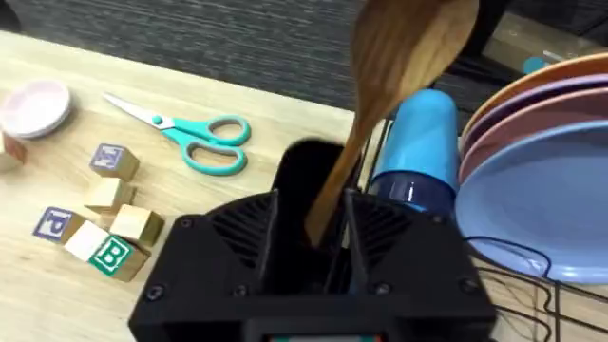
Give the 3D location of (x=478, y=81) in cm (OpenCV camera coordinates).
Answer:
(73.2, -36.6, 149.5)

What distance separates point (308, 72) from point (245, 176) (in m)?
1.295

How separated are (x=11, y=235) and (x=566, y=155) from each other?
50.1 cm

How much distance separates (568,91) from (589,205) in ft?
0.325

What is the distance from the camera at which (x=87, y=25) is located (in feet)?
5.849

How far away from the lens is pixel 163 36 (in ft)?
5.705

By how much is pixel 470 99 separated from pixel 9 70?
146.4 centimetres

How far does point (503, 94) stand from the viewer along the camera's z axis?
9.92 inches

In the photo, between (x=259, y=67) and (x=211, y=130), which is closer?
(x=211, y=130)

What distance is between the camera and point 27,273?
33.7 centimetres

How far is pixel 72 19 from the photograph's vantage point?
180.3 centimetres

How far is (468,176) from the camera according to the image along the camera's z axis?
0.259m

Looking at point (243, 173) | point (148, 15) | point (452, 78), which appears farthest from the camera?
point (148, 15)

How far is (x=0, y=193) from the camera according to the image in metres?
0.377

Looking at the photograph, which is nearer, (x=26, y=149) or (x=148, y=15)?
(x=26, y=149)

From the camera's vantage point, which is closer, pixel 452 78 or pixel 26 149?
pixel 26 149

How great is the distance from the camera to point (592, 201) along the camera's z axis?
10.22 inches

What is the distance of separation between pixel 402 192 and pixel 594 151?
12.8 cm

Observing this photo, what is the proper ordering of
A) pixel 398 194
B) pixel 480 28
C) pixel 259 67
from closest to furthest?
1. pixel 398 194
2. pixel 480 28
3. pixel 259 67

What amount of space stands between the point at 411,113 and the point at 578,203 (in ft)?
0.479

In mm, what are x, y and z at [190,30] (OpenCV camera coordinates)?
(-597, -687, 1762)

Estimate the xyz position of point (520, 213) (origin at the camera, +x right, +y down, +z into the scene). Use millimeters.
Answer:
(174, 39, 286)

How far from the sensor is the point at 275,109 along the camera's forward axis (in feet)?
1.392
